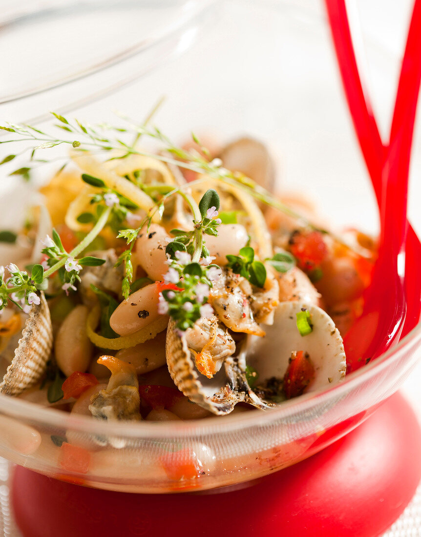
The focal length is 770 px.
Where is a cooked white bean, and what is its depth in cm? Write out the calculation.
Position in the image: (73, 342)
Endpoints: (69, 376), (77, 305)
Span in pixels = √((77 - 69)² + (376 - 305)²) = 71 px
Physical span ≈ 1.8 cm
Distance = focal length · physical span / span in pixels = 770 · 1.8 / 71 = 19.5 cm
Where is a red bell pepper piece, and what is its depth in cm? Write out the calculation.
Position in the image: (297, 374)
Endpoints: (290, 398), (303, 351)
Span in pixels = √((303 - 290)² + (398 - 351)²) = 49 px
Physical span ≈ 1.2 cm
Distance = focal length · physical span / span in pixels = 770 · 1.2 / 49 = 18.9 cm
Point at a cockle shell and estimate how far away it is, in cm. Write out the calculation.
Position in the image: (261, 360)
Endpoints: (176, 382), (341, 339)
Span in pixels = √((341 - 176)² + (382 - 339)²) = 171 px
Physical span ≈ 4.1 cm
Distance = focal length · physical span / span in pixels = 770 · 4.1 / 171 = 18.5 cm
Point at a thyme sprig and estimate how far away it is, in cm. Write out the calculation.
Position in the image: (189, 269)
Endpoints: (178, 328), (210, 189)
Span in pixels = √((210 - 178)² + (328 - 189)²) = 143 px
Physical span ≈ 2.9 cm
Distance = focal length · physical span / span in pixels = 770 · 2.9 / 143 = 15.6 cm
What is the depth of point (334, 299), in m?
0.230
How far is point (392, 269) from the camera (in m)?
0.208
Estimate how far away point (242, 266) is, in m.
0.189
